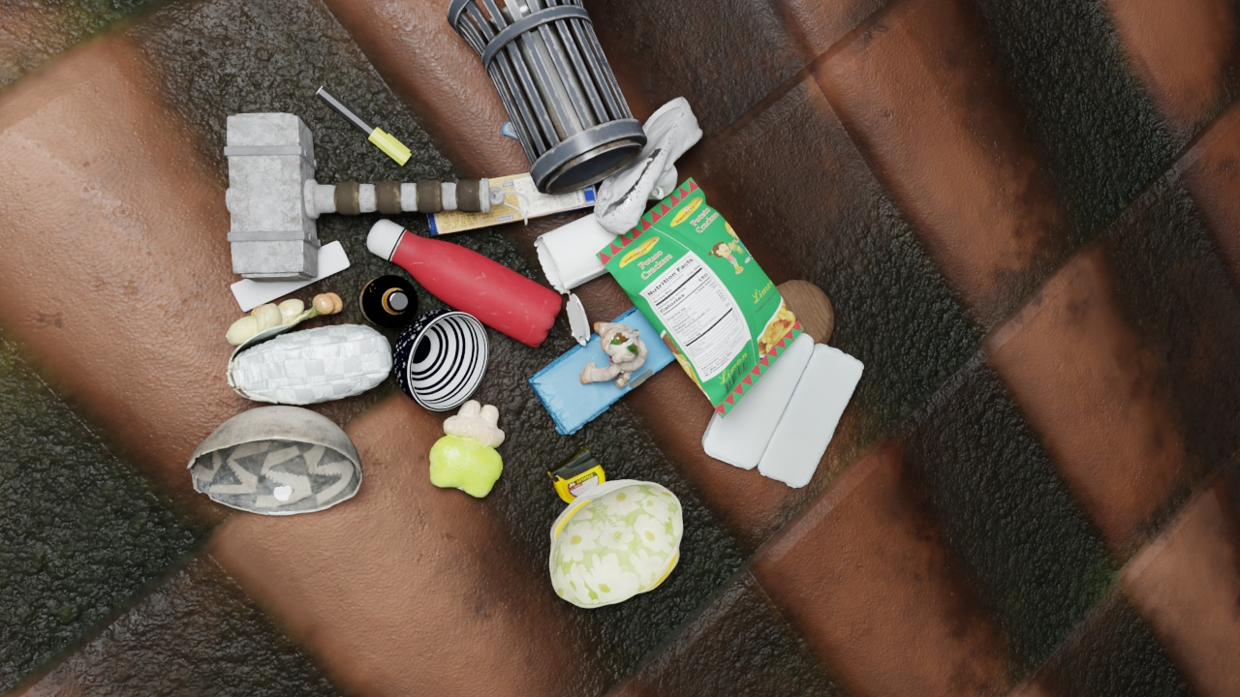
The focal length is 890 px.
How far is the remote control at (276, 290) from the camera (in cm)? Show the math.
Edge pixels: (235, 299), (345, 253)
Actual span across the line of sight ≈ 13.8 cm
Apparent span = sqrt((345 - 235)^2 + (299 - 253)^2) = 119 px
Distance = focal length * actual span / apparent span = 890 * 13.8 / 119 = 103.2 cm
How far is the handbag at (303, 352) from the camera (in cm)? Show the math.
Edge pixels: (228, 359), (392, 358)
Actual span across the line of sight ≈ 18.3 cm
Apparent span = sqrt((392 - 228)^2 + (359 - 358)^2) = 164 px
Distance = focal length * actual span / apparent span = 890 * 18.3 / 164 = 99.3 cm
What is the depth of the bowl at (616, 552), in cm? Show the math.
Edge pixels: (549, 544), (681, 544)
Actual span across the line of sight ≈ 16.7 cm
Apparent span = 681 - 549 = 132 px
Distance = focal length * actual span / apparent span = 890 * 16.7 / 132 = 112.6 cm
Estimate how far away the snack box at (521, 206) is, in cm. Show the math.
Edge pixels: (428, 215), (594, 186)
Actual span across the line of sight ≈ 20.7 cm
Apparent span = sqrt((594 - 428)^2 + (215 - 186)^2) = 169 px
Distance = focal length * actual span / apparent span = 890 * 20.7 / 169 = 109.0 cm
